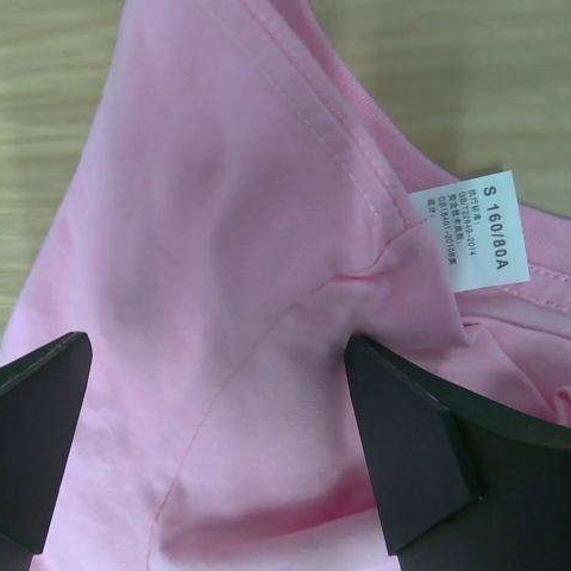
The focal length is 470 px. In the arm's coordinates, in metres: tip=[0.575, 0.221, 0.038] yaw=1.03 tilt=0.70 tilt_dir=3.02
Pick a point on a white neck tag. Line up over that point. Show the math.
White neck tag: pixel (476, 232)
Spot straight below the gripper: (221, 334)
Gap right in the picture ≈ 0.073 m
Gap up in the picture ≈ 0.037 m
Picture right, in the arm's axes = (cos(yaw), sin(yaw)) = (cos(1.03), sin(1.03)) = (0.515, 0.857)
Picture up, in the arm's axes = (-sin(yaw), cos(yaw)) = (-0.857, 0.515)
Move = gap right × picture right + gap up × picture up = 0.073 × (0.515, 0.857) + 0.037 × (-0.857, 0.515) = (0.006, 0.082) m
New position = tip + move = (0.575, 0.221) + (0.006, 0.082) = (0.581, 0.303) m
Length of the move = √(0.006² + 0.082²) = 0.082 m
Lined up before the move (within 0.02 m)? 0.082 ≥ 0.02, so no
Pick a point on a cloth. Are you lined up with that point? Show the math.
Cloth: pixel (233, 239)
Spot straight below the gripper: (221, 334)
Gap right in the picture ≈ 0.004 m
Gap up in the picture ≈ 0.033 m
Picture right, in the arm's axes = (cos(yaw), sin(yaw)) = (cos(1.03), sin(1.03)) = (0.515, 0.857)
Picture up, in the arm's axes = (-sin(yaw), cos(yaw)) = (-0.857, 0.515)
Move = gap right × picture right + gap up × picture up = 0.004 × (0.515, 0.857) + 0.033 × (-0.857, 0.515) = (-0.026, 0.020) m
New position = tip + move = (0.575, 0.221) + (-0.026, 0.020) = (0.549, 0.241) m
Length of the move = √((-0.026)² + 0.020²) = 0.033 m
Lined up (within 0.02 m)? 0.033 ≥ 0.02, so no
